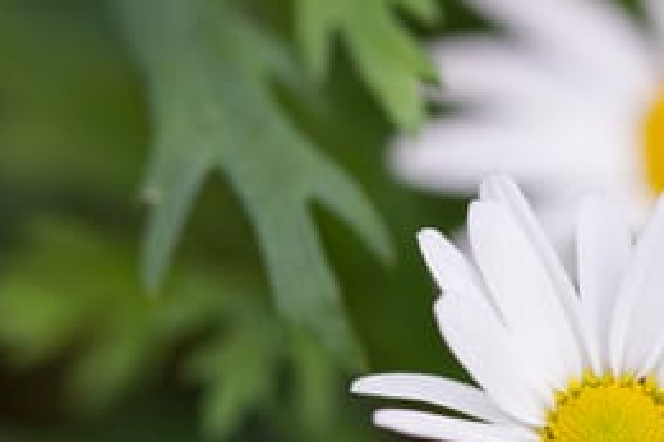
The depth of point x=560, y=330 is 19 cm.
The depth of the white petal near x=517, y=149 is 26 cm.
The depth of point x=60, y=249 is 28 cm.
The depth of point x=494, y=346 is 18 cm.
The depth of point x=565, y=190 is 26 cm.
